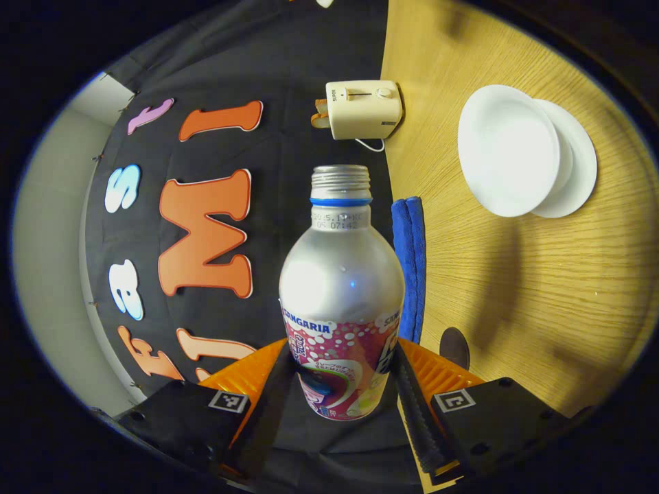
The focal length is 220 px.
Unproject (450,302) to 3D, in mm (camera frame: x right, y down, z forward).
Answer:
(171, 89, 268)

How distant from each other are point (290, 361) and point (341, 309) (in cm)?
6.6

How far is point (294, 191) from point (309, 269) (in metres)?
0.487

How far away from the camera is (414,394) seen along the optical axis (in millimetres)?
72

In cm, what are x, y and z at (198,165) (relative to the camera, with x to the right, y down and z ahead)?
(-38.8, -27.5, 52.3)

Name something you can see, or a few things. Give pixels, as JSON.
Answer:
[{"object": "cup", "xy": [506, 151]}, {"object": "water bottle", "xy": [342, 288]}]

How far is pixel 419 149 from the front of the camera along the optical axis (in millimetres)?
342

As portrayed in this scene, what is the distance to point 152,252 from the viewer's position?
1.648 ft

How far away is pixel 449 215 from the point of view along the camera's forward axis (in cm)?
27.0

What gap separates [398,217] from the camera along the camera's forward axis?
402 millimetres

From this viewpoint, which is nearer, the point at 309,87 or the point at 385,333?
the point at 385,333

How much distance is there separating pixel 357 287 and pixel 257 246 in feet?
1.563

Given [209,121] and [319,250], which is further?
[209,121]

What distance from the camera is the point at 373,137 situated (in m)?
0.471

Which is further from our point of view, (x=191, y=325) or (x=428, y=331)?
(x=191, y=325)

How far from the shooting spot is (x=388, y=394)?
506 mm

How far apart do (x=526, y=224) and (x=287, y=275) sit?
0.613 feet

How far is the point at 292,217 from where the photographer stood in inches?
21.02
